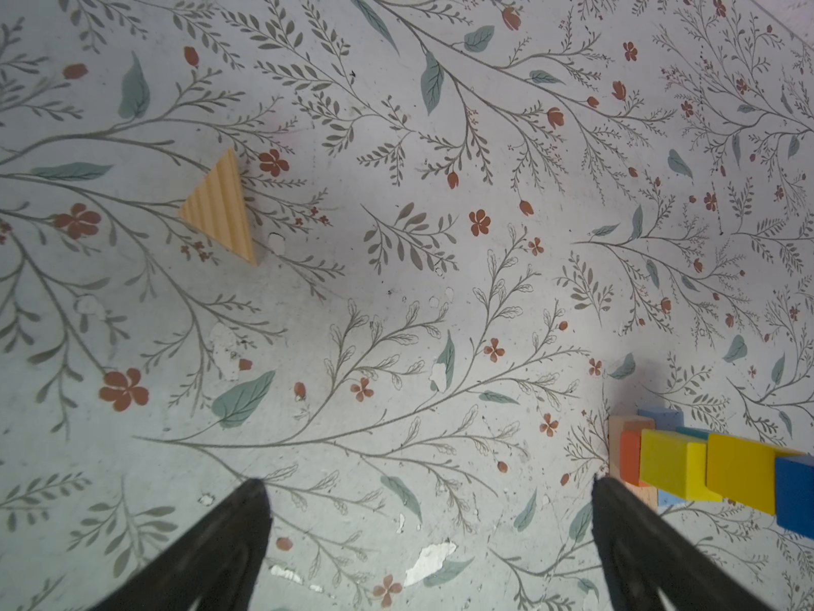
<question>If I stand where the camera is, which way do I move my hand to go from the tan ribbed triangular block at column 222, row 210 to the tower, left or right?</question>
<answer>Right.</answer>
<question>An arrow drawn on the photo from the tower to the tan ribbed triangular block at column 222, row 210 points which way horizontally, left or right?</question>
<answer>Left.</answer>
